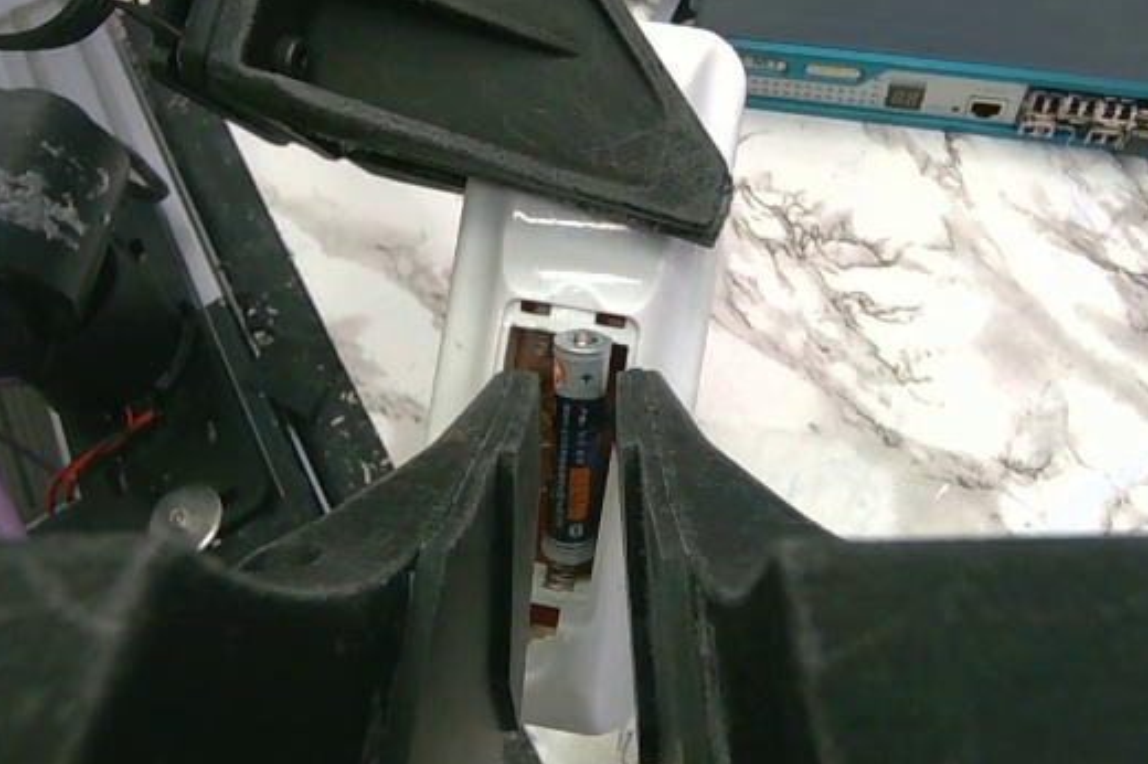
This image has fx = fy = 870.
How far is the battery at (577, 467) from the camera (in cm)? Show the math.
True size ~ 4.5 cm
Endpoints: (572, 584), (583, 331)
Apparent size = sqrt((583 - 572)**2 + (584 - 331)**2) = 253 px
Distance = focal length * true size / apparent size = 870 * 4.5 / 253 = 15.5 cm
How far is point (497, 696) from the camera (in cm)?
10.8
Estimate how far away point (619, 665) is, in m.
0.157
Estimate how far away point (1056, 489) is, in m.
0.318
